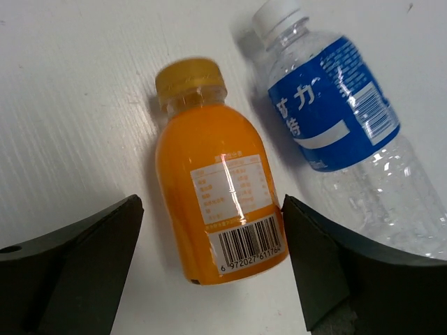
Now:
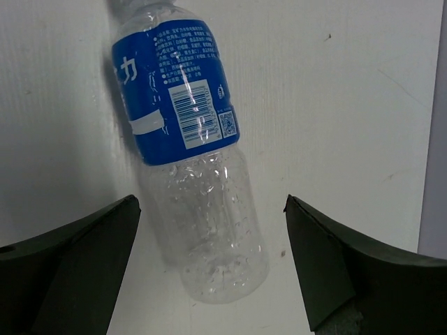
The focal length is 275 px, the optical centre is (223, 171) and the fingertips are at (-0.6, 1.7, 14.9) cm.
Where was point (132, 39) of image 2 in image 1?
[302, 70]
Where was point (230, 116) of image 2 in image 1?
[391, 108]
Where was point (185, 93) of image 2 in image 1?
[361, 98]
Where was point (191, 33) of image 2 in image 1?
[348, 48]
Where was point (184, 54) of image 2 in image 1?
[350, 67]
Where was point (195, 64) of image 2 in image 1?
[360, 72]
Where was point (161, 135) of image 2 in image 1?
[348, 140]
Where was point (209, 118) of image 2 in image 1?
[383, 113]
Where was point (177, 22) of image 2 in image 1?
[336, 43]
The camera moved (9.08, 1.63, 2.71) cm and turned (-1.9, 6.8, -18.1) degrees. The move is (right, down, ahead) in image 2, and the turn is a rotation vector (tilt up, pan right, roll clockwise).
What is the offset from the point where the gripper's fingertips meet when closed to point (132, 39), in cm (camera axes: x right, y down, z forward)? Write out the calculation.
Same point in image 1: (302, 70)
Lens distortion: small
Corrected for the turn = (302, 70) rotated by (1.9, -6.8, 18.1) degrees = (297, 87)
Shift in x = 297 - 132 = 165 px
Pixels from centre = 297 - 223 = 74 px
Depth = (focal length * move right - pixels from centre * move ahead) / shift = (275 * 9.08 - 74 * 2.71) / 165 = (2497 - 200.54) / 165 = 2296.46 / 165 = 13.9 cm
Right of the camera ≈ -4.7 cm
Down from the camera ≈ -6.8 cm
From the fingertips = (right, down, depth) - fingertips = (-4.7, -6.8, 13.9) - (-0.6, 1.7, 14.9) = (-4.1, -8.5, -1.0) cm
If I closed now, would that point be between the fingertips? no
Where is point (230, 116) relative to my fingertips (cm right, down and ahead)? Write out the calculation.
Same point in image 1: (391, 108)
Lens distortion: small
Corrected for the turn = (391, 108) rotated by (1.9, -6.8, 18.1) degrees = (362, 150)
Shift in x = 362 - 230 = 132 px
Pixels from centre = 362 - 223 = 139 px
Depth = (focal length * move right - pixels from centre * move ahead) / shift = (275 * 9.08 - 139 * 2.71) / 132 = (2497 - 376.69) / 132 = 2120.31 / 132 = 16.1 cm
Right of the camera = (x - centre x) * depth / focal length = (230 - 223) * 16.1 / 275 = 0.4 cm
Down from the camera = (y - centre y) * depth / focal length = (116 - 171) * 16.1 / 275 = -3.2 cm
From the fingertips = (right, down, depth) - fingertips = (0.4, -3.2, 16.1) - (-0.6, 1.7, 14.9) = (1.0, -4.9, 1.2) cm
If I closed now, would that point be between the fingertips? no
